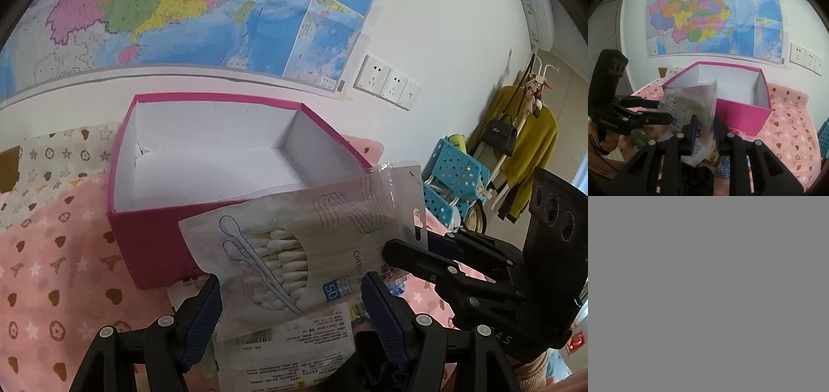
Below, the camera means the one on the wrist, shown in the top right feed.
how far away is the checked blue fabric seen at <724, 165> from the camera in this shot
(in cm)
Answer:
14
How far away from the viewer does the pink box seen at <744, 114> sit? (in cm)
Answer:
18
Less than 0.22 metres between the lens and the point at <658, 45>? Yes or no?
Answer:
No
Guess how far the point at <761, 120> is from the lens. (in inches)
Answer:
7
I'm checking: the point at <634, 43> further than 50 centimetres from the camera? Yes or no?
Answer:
Yes
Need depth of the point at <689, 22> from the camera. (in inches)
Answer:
15
